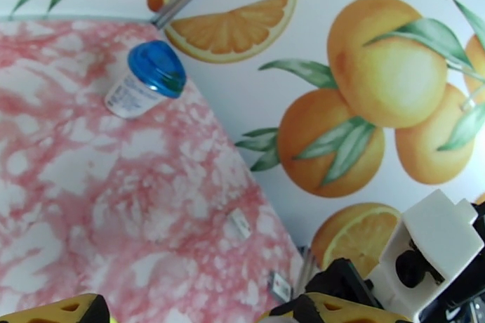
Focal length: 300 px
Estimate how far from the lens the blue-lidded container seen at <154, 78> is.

14.8 inches

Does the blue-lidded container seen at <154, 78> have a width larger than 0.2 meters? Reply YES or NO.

NO

